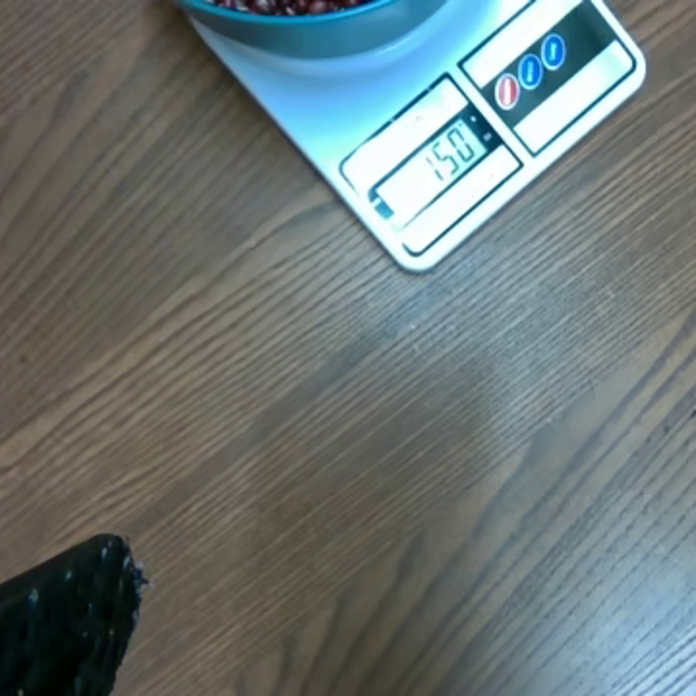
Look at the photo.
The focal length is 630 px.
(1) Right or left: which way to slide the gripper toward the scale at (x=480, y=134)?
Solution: Relative to the gripper, the scale at (x=480, y=134) is on the right.
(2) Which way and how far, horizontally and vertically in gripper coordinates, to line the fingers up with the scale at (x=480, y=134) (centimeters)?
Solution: The sideways and vertical offset from the gripper's axis to the scale at (x=480, y=134) is 1.7 centimeters to the right and 3.4 centimeters up.
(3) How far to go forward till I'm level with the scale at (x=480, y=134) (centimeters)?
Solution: The approach depth from the fingertips to the scale at (x=480, y=134) is about 23.4 centimeters.
